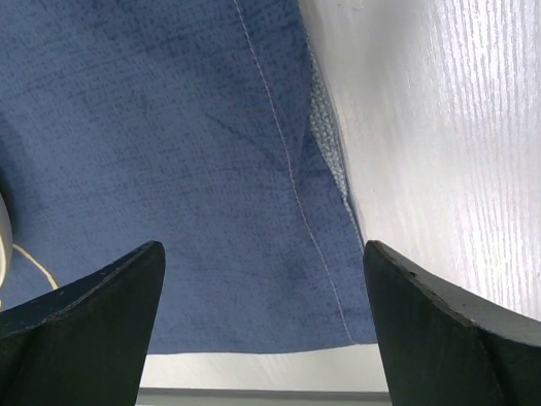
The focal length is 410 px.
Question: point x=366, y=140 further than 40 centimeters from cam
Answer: Nope.

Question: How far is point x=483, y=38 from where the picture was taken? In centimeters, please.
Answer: 14.0 centimeters.

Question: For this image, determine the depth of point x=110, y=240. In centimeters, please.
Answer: 24.5 centimeters.

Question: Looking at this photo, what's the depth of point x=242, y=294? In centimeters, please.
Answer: 24.7 centimeters.

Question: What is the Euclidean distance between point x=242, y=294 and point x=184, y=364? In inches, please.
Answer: 4.7 inches.

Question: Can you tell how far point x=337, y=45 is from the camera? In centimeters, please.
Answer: 15.1 centimeters.

